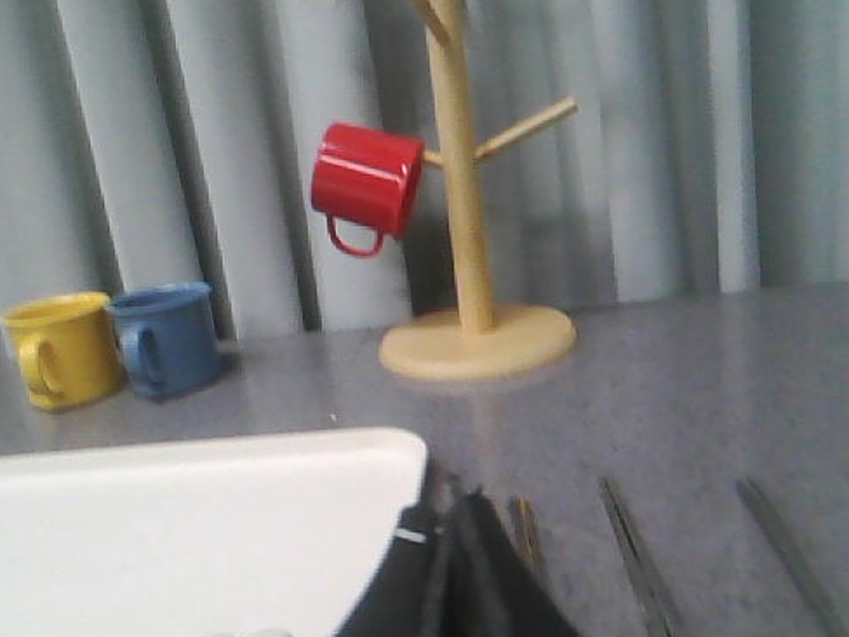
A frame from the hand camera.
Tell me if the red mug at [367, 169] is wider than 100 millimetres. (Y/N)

N.

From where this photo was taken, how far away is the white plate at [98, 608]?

366 millimetres.

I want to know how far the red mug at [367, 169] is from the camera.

594 millimetres.

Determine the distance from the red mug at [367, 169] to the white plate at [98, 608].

337 millimetres.

